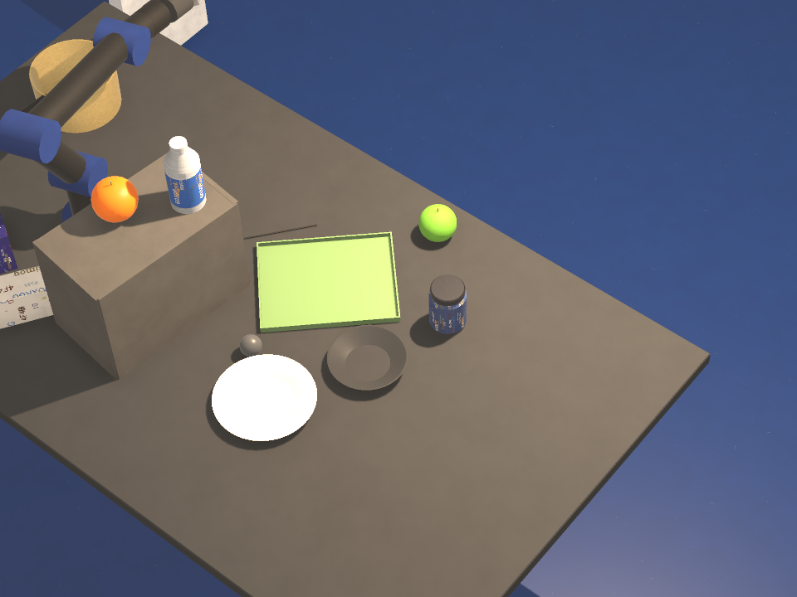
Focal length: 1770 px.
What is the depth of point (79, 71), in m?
3.16
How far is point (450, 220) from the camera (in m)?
3.27
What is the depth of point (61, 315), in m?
3.15
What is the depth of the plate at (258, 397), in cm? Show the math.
Actual span: about 18.3 cm
Opposite edges: (212, 397), (316, 397)
Span in pixels = 316 - 212 = 104 px
Depth = focal length * actual span / span in pixels = 1770 * 18.3 / 104 = 311.5 cm
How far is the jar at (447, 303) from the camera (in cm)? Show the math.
Actual span: about 10.8 cm
Opposite edges: (447, 274), (447, 333)
Span in pixels = 333 - 274 = 59 px
Depth = focal length * actual span / span in pixels = 1770 * 10.8 / 59 = 324.0 cm
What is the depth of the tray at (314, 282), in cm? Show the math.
Actual span: about 25.2 cm
Opposite edges: (258, 287), (395, 276)
Span in pixels = sqrt((395 - 258)^2 + (287 - 276)^2) = 137 px
Depth = focal length * actual span / span in pixels = 1770 * 25.2 / 137 = 325.6 cm
